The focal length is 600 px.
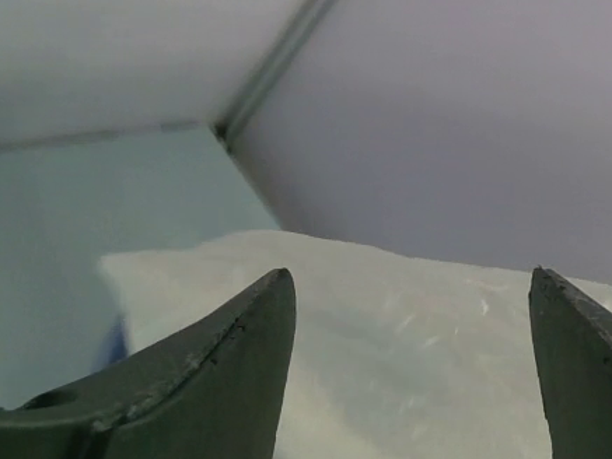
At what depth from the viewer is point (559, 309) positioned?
0.11 metres

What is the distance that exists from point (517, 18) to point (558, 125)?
137 millimetres

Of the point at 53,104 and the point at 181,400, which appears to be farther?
the point at 53,104

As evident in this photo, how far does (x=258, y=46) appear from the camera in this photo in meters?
0.87

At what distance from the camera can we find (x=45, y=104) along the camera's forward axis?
0.72 meters

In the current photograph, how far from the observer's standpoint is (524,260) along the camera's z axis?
2.479 feet

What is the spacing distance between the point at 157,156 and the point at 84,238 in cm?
18.3

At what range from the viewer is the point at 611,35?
0.62 meters

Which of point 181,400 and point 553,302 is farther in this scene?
point 553,302

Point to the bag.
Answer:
(422, 403)

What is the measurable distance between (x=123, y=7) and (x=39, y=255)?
273 millimetres

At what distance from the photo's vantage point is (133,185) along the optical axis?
81.0 cm

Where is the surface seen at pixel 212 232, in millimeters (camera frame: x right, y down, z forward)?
(-119, 4, 832)

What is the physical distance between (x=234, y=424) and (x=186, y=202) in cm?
75.4

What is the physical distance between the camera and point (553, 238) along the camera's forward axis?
2.371 feet

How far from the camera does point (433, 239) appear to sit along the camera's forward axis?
2.734ft

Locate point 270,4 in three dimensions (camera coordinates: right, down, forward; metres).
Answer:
(-0.044, -0.297, 0.804)

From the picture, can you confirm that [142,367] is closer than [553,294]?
Yes
